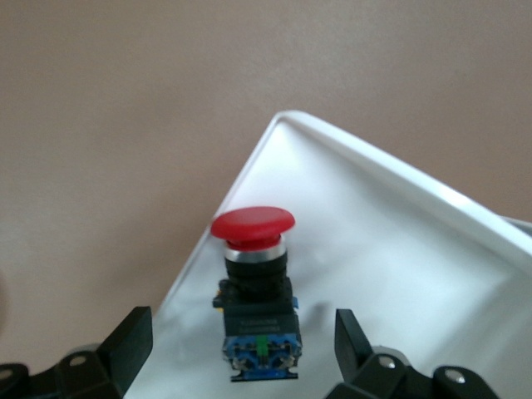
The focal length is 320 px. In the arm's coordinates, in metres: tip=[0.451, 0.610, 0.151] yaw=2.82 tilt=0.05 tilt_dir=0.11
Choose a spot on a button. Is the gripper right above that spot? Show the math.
Button: pixel (256, 291)
Going straight down, the gripper lands at: (246, 317)
Error right in the image ≈ 0.006 m
Error up in the image ≈ 0.019 m
Image right, in the arm's axes = (cos(yaw), sin(yaw)) = (cos(2.82), sin(2.82)) = (-0.949, 0.316)
Image up, in the arm's axes = (-sin(yaw), cos(yaw)) = (-0.316, -0.949)
Move = error right · image right + error up · image up = 0.006 · (-0.949, 0.316) + 0.019 · (-0.316, -0.949) = (-0.012, -0.016) m
New position = tip + move = (0.451, 0.610) + (-0.012, -0.016) = (0.439, 0.594) m
Length of the move = √((-0.012)² + (-0.016)²) = 0.02000 m
Lined up (within 0.02 m)? 0.02000 ≥ 0.02, so no
